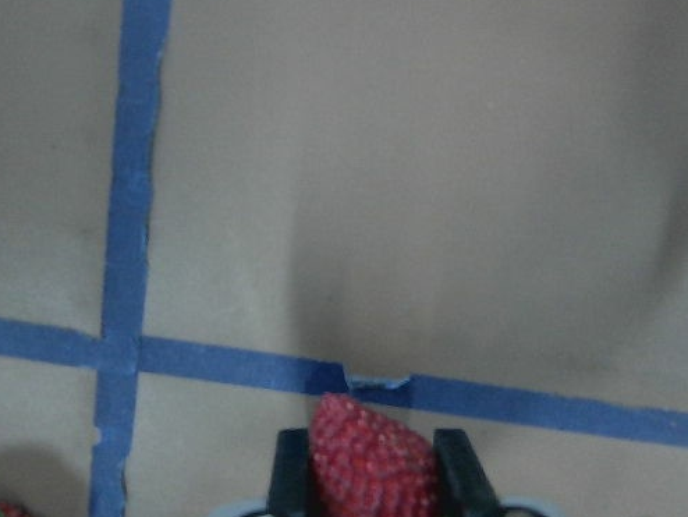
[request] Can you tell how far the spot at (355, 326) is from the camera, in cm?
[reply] 15.3 centimeters.
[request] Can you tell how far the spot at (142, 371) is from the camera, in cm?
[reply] 15.5 centimeters.
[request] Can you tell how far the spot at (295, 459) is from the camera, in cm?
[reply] 14.2 centimeters.
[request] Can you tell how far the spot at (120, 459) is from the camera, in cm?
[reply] 16.2 centimeters.
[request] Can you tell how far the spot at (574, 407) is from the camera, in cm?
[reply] 16.2 centimeters.
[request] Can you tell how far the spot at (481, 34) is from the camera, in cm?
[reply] 13.4 centimeters.
